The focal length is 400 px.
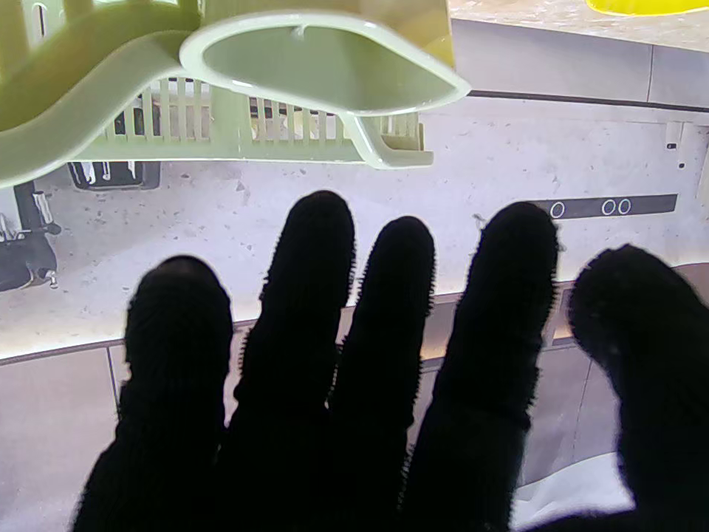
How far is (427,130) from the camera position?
60.4cm

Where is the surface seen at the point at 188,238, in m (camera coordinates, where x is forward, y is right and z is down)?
(0.515, -0.215, -0.036)

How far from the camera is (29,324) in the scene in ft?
1.520

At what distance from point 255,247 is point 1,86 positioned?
1.479ft

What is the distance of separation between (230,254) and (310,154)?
199mm

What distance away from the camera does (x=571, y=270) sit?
80.2 centimetres

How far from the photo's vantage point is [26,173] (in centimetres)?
10.6

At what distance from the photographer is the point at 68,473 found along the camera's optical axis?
0.542 meters

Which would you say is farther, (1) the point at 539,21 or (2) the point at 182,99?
(1) the point at 539,21

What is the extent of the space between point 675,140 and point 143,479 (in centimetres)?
105.6

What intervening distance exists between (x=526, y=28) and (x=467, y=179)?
9.48 inches

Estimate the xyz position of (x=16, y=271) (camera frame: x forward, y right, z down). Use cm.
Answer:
(44.0, -38.3, 0.6)

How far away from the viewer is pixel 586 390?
3.000 feet

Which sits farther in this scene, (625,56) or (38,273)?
(625,56)

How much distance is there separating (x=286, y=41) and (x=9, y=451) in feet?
2.048

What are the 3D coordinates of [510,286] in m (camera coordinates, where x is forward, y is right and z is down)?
(0.088, 0.034, 0.004)

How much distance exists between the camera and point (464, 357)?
9.2 centimetres

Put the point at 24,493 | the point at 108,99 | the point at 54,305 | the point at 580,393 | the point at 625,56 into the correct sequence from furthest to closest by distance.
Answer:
the point at 580,393 > the point at 625,56 > the point at 24,493 > the point at 54,305 > the point at 108,99

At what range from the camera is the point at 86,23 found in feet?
0.393

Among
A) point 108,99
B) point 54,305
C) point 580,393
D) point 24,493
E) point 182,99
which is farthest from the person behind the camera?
point 580,393

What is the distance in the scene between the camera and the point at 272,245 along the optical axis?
0.563 metres

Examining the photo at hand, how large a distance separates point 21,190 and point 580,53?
0.823 m

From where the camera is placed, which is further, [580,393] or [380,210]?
[580,393]
